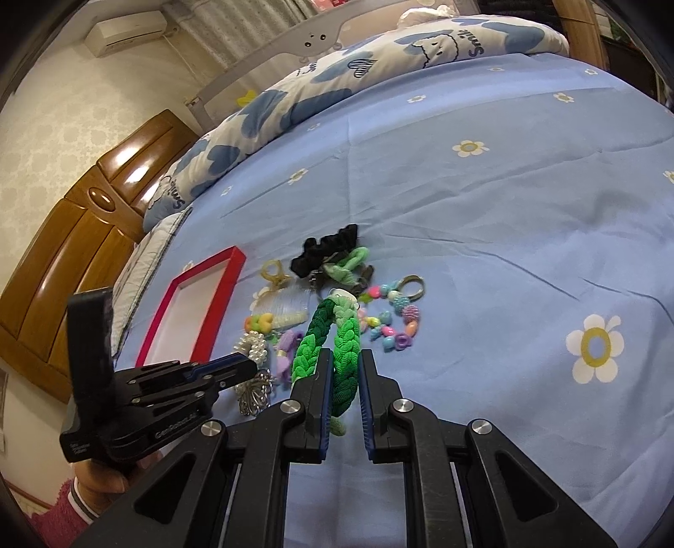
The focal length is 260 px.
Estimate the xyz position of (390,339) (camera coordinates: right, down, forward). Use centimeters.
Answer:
(3.5, 3.7, 18.8)

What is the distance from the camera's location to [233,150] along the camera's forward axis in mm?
808

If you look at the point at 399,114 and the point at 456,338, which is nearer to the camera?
the point at 456,338

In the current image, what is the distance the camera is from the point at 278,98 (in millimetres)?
732

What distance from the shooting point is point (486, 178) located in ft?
0.804

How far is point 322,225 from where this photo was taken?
0.339 meters

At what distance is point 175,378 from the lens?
185mm

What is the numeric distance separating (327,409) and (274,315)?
0.207m

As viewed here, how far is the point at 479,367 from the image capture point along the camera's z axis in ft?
0.480

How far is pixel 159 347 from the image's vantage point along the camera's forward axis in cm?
38.5

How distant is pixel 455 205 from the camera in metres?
0.246

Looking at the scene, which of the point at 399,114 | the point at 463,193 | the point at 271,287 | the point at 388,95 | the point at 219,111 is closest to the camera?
the point at 463,193

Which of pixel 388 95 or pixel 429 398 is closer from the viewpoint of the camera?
pixel 429 398

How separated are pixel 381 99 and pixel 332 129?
0.180 metres

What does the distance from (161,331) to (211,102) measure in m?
1.725

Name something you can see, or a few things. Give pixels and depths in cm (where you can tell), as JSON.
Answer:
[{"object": "rolled blue-and-white quilt", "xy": [337, 80], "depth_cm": 64.4}, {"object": "blue flower-print sheet", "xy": [484, 219], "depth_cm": 21.6}, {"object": "wall-mounted air conditioner", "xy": [126, 31]}, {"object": "wooden headboard", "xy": [84, 235]}]

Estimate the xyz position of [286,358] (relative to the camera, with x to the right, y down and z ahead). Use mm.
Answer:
(-49, 59, 214)

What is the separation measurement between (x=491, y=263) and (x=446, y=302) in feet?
0.171
